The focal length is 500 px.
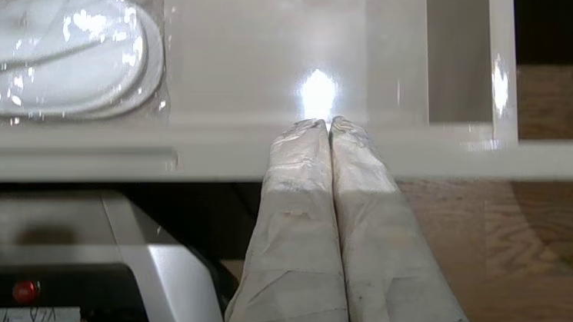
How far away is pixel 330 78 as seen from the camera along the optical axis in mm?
448

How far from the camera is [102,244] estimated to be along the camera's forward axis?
22.98 inches

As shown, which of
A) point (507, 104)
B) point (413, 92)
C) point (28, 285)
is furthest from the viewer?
point (28, 285)

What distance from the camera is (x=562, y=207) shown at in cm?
82.0

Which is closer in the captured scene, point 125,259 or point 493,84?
point 493,84

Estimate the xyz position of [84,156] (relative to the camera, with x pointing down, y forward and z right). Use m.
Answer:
(-0.002, 0.249, -0.101)

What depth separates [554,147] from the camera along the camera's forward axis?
0.243 m

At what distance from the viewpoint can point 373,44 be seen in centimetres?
44.8

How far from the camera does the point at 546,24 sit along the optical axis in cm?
83.8

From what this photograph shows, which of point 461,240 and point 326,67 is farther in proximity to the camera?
point 461,240

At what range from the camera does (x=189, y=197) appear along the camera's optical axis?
0.829m

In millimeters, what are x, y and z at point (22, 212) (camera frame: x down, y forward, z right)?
(62, 589, -315)

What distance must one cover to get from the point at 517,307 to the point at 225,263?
48.4 centimetres

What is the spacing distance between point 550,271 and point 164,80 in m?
0.703

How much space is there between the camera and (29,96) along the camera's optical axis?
41.8 centimetres

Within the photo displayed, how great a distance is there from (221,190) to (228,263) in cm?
12.1

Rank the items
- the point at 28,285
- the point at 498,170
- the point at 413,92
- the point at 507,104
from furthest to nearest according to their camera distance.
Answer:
the point at 28,285
the point at 413,92
the point at 507,104
the point at 498,170

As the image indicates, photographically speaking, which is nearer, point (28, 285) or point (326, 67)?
point (326, 67)

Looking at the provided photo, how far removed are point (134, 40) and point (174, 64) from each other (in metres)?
0.045

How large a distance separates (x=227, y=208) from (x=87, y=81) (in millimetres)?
440

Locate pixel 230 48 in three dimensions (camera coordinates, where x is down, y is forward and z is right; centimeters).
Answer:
(-10.1, 45.2, -5.1)

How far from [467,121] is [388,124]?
0.105 meters

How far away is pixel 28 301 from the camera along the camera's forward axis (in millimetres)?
581
